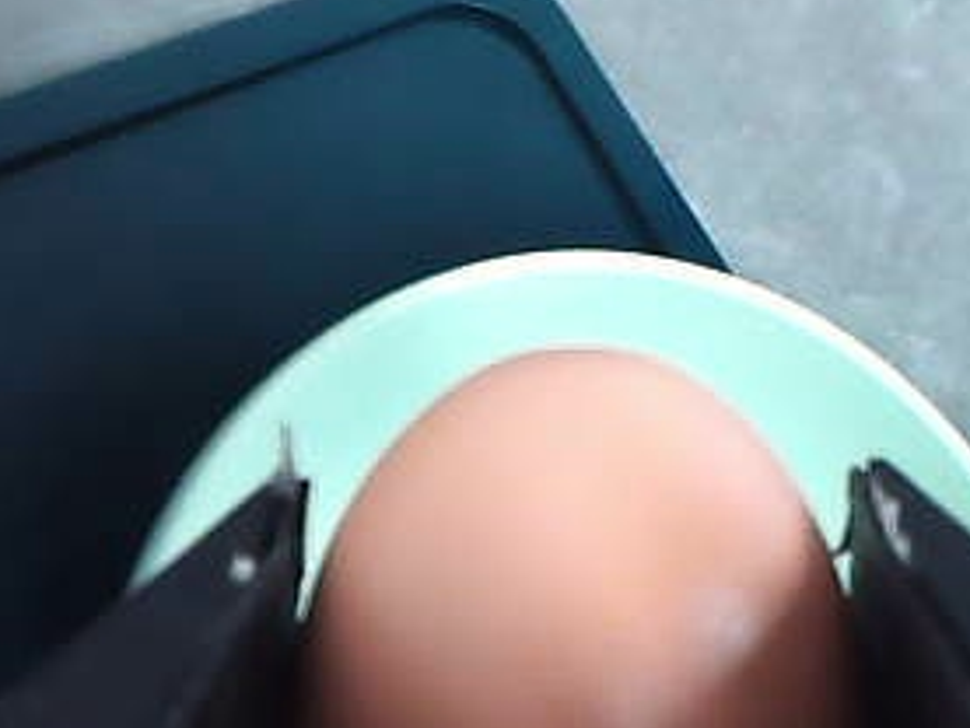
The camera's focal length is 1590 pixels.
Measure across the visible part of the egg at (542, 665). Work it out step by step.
Physical span ≈ 3.8 cm
Edge pixels: (302, 665), (852, 665)
Apparent span = 852 - 302 = 550 px
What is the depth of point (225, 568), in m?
0.108
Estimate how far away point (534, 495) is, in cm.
10.5
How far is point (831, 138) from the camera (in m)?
0.345
